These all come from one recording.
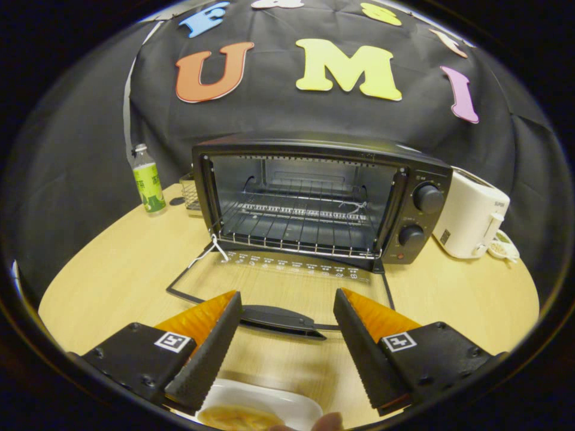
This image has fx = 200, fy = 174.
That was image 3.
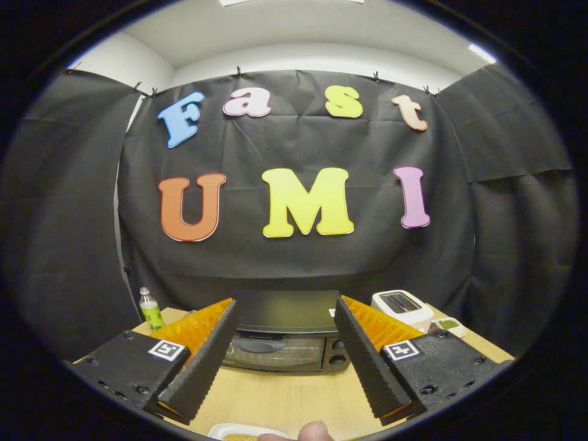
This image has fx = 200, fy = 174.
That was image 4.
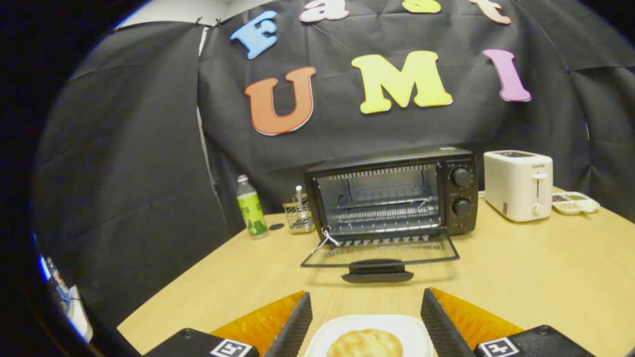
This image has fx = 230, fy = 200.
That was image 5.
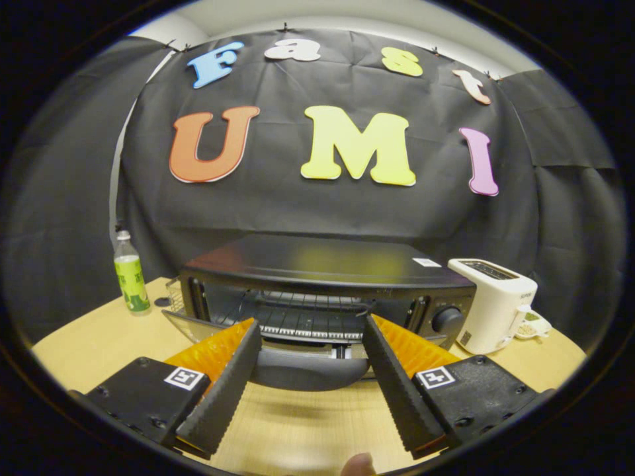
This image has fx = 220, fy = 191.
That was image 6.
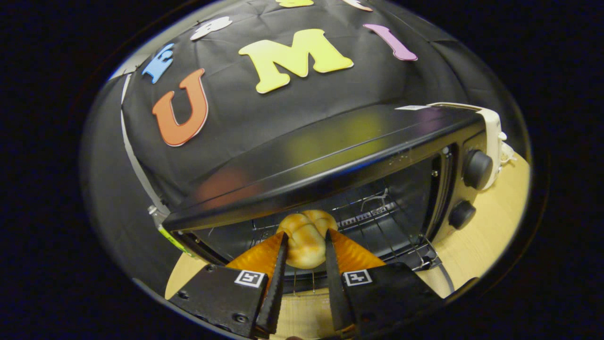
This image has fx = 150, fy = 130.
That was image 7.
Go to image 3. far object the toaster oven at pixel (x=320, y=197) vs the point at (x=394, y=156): the toaster oven at pixel (x=320, y=197)
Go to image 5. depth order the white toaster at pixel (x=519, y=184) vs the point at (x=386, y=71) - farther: the point at (x=386, y=71)
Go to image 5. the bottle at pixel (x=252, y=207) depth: 637 millimeters
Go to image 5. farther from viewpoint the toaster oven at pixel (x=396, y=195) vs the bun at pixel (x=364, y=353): the toaster oven
